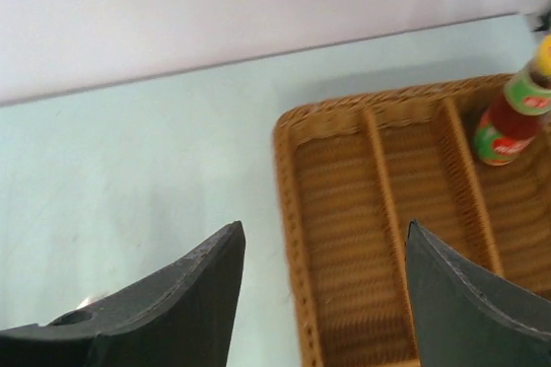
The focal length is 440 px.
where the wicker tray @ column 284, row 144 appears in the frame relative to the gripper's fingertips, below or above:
above
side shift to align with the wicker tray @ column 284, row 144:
4.2 centimeters left
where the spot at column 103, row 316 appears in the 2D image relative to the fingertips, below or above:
below
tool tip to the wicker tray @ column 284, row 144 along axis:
23.6 centimeters
